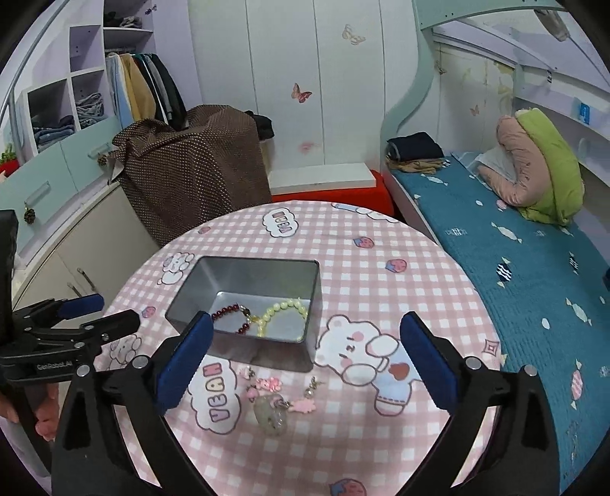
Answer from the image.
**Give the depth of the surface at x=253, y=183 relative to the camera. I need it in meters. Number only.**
1.05

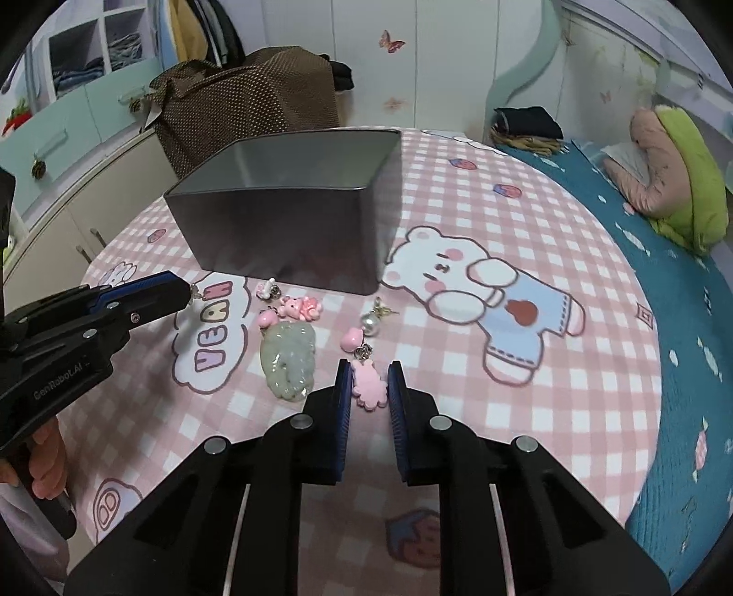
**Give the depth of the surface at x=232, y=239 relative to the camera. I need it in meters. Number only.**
0.16

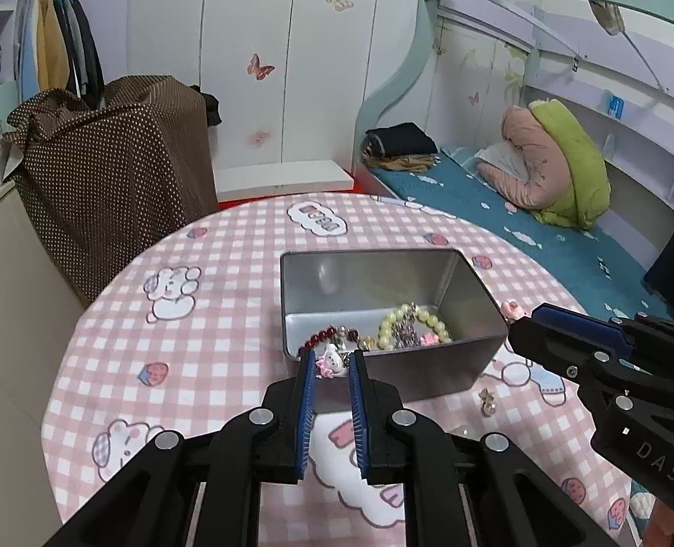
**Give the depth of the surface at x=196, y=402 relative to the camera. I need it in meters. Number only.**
0.19

